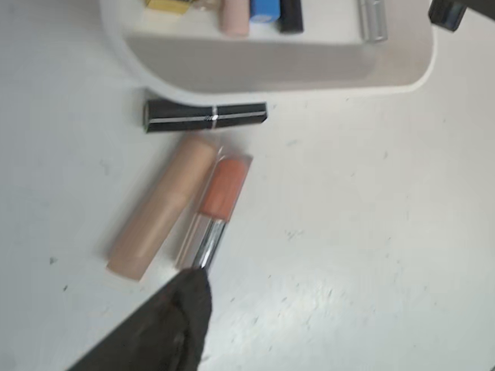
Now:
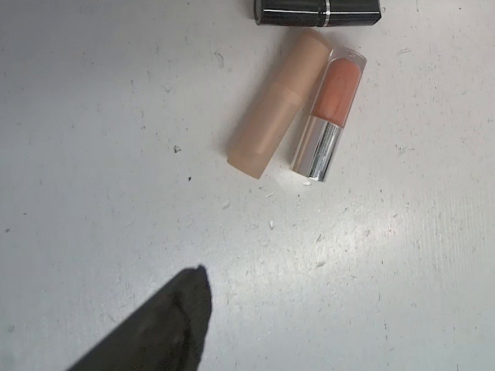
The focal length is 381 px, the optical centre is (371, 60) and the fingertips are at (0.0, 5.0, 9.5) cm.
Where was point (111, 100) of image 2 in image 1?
out of view
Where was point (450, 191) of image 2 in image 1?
[339, 269]
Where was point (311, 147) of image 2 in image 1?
[195, 244]
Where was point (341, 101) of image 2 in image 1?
[227, 197]
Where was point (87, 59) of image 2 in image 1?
out of view
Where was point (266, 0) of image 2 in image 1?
[154, 112]
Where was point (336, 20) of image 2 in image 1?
[223, 123]
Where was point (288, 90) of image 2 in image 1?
[173, 192]
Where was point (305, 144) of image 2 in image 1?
[190, 240]
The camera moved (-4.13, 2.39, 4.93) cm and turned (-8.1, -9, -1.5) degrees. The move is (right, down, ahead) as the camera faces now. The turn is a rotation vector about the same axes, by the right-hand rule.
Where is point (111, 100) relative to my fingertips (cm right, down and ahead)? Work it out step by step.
Match in image 1: out of view, so can't triangulate
Depth by eye ≈ 19.3 cm
Right of the camera ≈ -13.3 cm
Down from the camera ≈ 1.9 cm
Offset = (right, down, depth) - fingertips = (-13.3, 1.9, 19.3) - (0.0, 5.0, 9.5) = (-13.3, -3.1, 9.8) cm
Between the fingers? no
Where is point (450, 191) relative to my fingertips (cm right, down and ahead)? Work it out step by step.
Match in image 1: (339, 269)
Lens distortion: small
With the camera's turn undone = (339, 269) rotated by (8.1, 9, 1.5) degrees = (395, 203)
Shift in x = 395 - 450 = -55 px
Pixels from centre = 395 - 371 = 24 px
Depth = (focal length · move right - pixels from centre · move ahead) / shift = (381 · (-4.13) - 24 · 4.93) / (-55) = (-1573.53 - 118.32) / (-55) = -1691.85 / (-55) = 30.8 cm
Right of the camera ≈ 6.3 cm
Down from the camera ≈ 9.9 cm
Offset = (right, down, depth) - fingertips = (6.3, 9.9, 30.8) - (0.0, 5.0, 9.5) = (6.3, 4.9, 21.3) cm
Between the fingers? no
